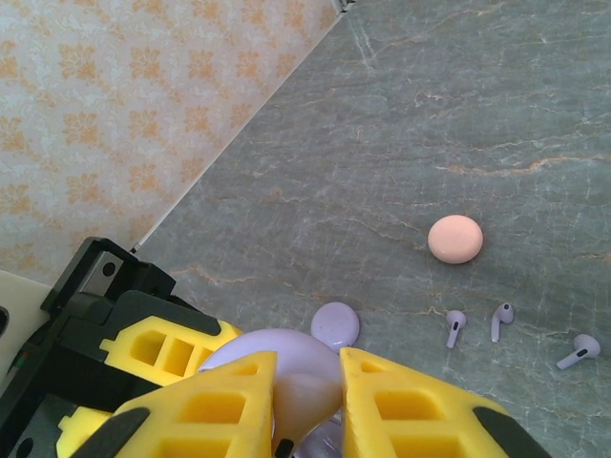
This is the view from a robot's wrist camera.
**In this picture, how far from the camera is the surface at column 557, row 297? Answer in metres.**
Roughly 0.304 metres

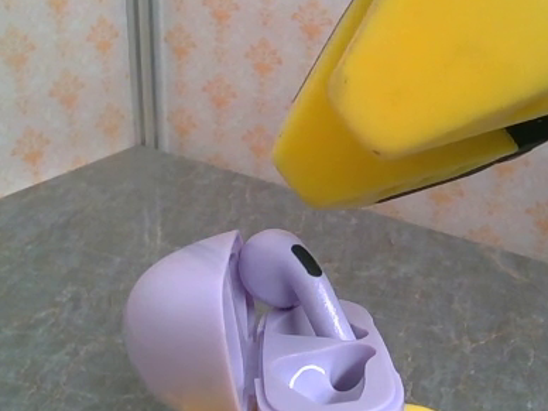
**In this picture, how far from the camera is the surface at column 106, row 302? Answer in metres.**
Roughly 0.525 metres

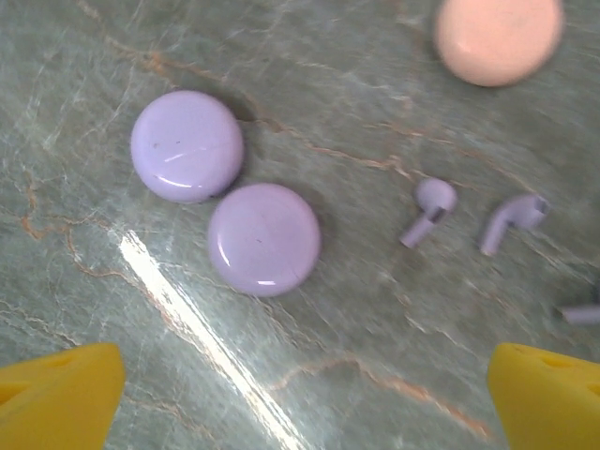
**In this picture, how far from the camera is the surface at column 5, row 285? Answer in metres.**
Roughly 0.179 metres

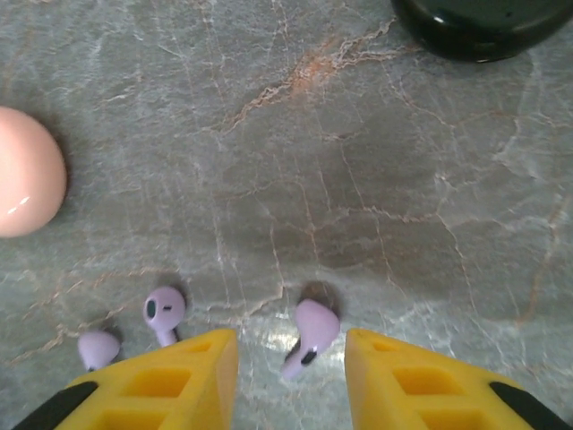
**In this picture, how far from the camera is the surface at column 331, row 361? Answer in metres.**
Roughly 0.126 metres

